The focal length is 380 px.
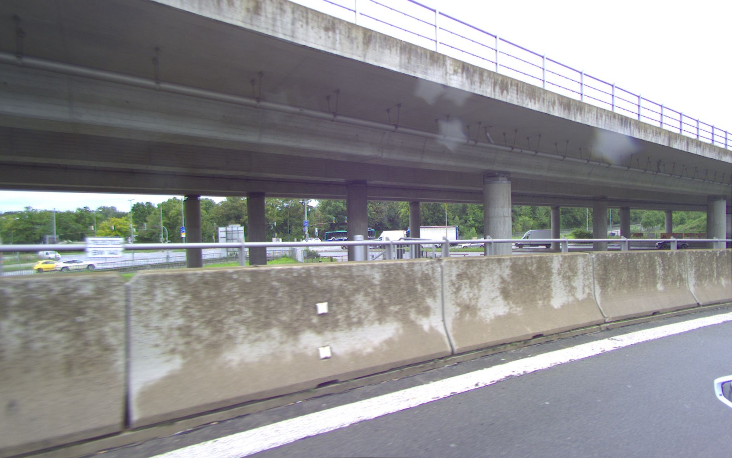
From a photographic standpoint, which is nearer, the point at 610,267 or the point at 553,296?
the point at 553,296

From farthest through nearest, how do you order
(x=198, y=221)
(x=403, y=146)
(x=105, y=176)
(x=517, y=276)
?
(x=198, y=221)
(x=105, y=176)
(x=403, y=146)
(x=517, y=276)

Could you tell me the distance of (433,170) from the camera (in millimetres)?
23820

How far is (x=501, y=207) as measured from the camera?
1646cm

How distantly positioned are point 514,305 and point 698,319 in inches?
140

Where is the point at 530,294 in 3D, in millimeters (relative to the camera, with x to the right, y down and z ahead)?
(2159, 806, 5014)

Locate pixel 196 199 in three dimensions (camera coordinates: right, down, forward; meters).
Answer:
(-13.88, -2.47, 30.22)

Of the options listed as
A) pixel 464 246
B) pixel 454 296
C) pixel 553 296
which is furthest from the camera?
pixel 464 246

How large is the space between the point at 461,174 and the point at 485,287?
70.9 ft

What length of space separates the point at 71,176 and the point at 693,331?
2524 cm

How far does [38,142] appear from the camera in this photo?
13.0 m

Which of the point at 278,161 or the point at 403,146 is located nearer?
the point at 403,146

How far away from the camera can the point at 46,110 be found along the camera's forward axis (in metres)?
7.60

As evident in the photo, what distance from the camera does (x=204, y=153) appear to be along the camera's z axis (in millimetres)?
16109

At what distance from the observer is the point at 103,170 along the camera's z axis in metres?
19.1

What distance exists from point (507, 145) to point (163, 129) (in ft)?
36.8

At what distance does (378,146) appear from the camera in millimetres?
12365

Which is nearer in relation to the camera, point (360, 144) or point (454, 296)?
point (454, 296)

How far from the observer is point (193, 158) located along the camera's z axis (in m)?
15.9

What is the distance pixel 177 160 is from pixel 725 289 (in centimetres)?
1757

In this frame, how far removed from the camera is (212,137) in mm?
9999

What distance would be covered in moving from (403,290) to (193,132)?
7727 mm

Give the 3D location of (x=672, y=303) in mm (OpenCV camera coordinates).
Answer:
(5429, 1234, 6705)
